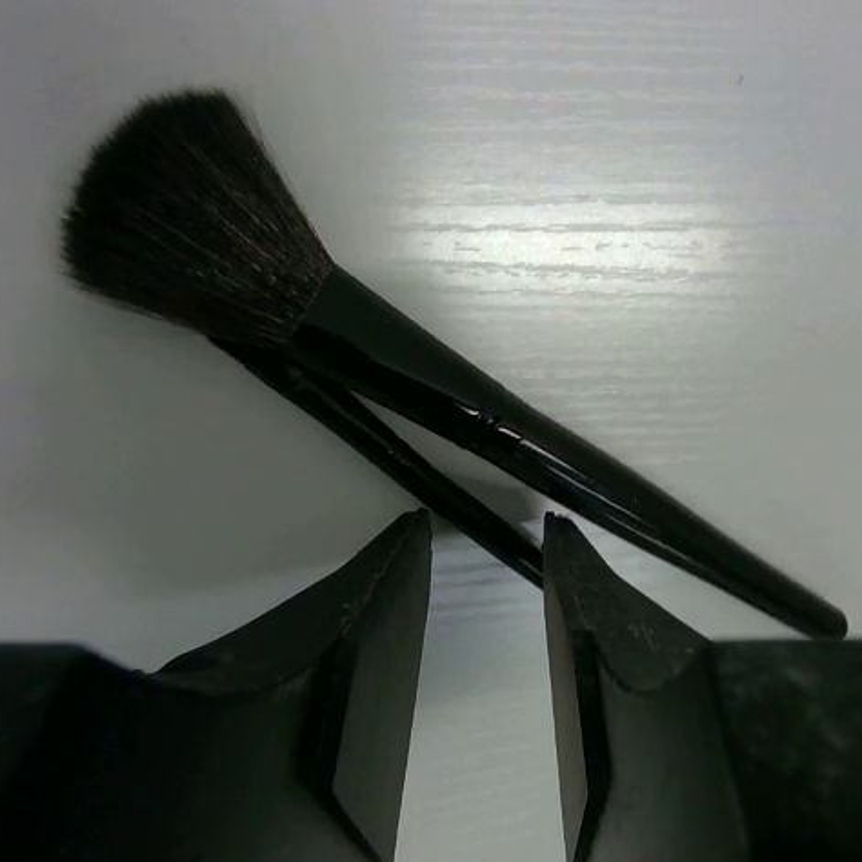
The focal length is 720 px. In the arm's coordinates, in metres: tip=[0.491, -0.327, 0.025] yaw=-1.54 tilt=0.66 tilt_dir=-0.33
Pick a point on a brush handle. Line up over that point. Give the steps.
Brush handle: pixel (355, 337)
Spot straight below the gripper: (481, 520)
Error right in the image ≈ -0.024 m
Error up in the image ≈ 0.041 m
Image right, in the arm's axes = (cos(yaw), sin(yaw)) = (cos(-1.54), sin(-1.54)) = (0.031, -1.000)
Image up, in the arm's axes = (-sin(yaw), cos(yaw)) = (1.000, 0.031)
Move = error right × image right + error up × image up = -0.024 × (0.031, -1.000) + 0.041 × (1.000, 0.031) = (0.040, 0.025) m
Goal = tip + move = (0.491, -0.327) + (0.040, 0.025) = (0.531, -0.302) m
Length of the move = √(0.040² + 0.025²) = 0.047 m
Lined up to begin with (within 0.02 m)? 0.047 ≥ 0.02, so no
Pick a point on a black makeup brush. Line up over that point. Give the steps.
Black makeup brush: pixel (186, 228)
Spot straight below the gripper: (481, 520)
Error right in the image ≈ -0.050 m
Error up in the image ≈ 0.061 m
Image right, in the arm's axes = (cos(yaw), sin(yaw)) = (cos(-1.54), sin(-1.54)) = (0.031, -1.000)
Image up, in the arm's axes = (-sin(yaw), cos(yaw)) = (1.000, 0.031)
Move = error right × image right + error up × image up = -0.050 × (0.031, -1.000) + 0.061 × (1.000, 0.031) = (0.059, 0.052) m
Goal = tip + move = (0.491, -0.327) + (0.059, 0.052) = (0.550, -0.275) m
Length of the move = √(0.059² + 0.052²) = 0.079 m
Lined up to begin with (within 0.02 m)? 0.079 ≥ 0.02, so no
